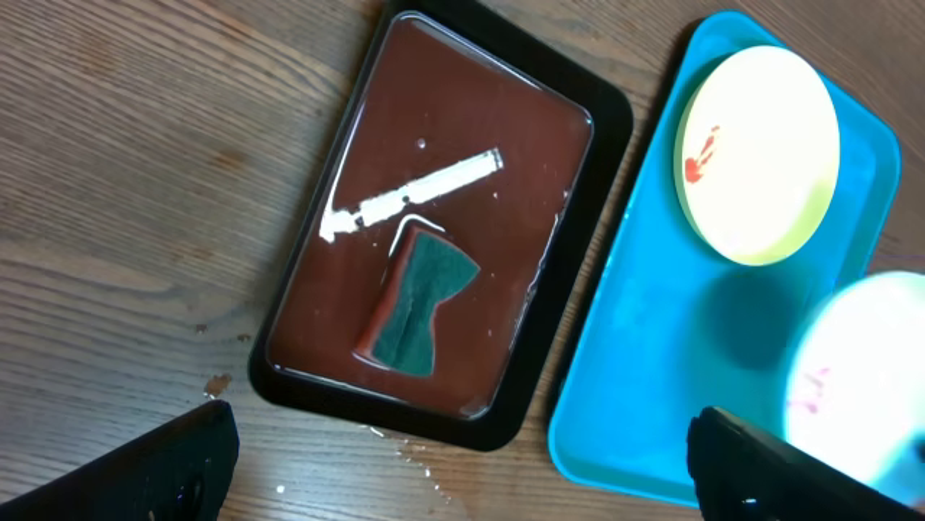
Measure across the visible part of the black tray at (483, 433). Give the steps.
Physical size: about 27.9 cm
Edge pixels: (373, 423), (521, 30)
Apparent size = sqrt((521 - 373)^2 + (423 - 30)^2) = 420 px
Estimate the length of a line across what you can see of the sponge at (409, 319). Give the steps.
Physical size: about 9.8 cm
Edge pixels: (388, 368), (445, 241)
Apparent size = sqrt((445 - 388)^2 + (368 - 241)^2) = 139 px
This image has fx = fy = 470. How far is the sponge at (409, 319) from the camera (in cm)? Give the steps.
Depth = focal length * physical size / apparent size = 470 * 9.8 / 139 = 33.1 cm
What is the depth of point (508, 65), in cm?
33.3
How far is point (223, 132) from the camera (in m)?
0.282
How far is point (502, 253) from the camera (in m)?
0.352
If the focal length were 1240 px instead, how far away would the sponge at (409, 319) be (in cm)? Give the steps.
Depth = focal length * physical size / apparent size = 1240 * 9.8 / 139 = 87.4 cm
